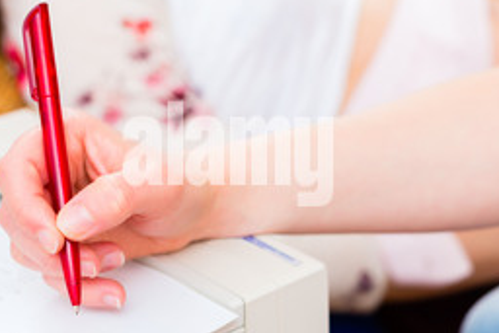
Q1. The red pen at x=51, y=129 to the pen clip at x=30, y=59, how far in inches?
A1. about 1.3 inches

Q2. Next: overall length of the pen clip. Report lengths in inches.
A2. about 1.5 inches

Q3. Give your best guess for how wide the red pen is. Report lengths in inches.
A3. about 0.4 inches

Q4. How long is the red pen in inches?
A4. about 5.4 inches

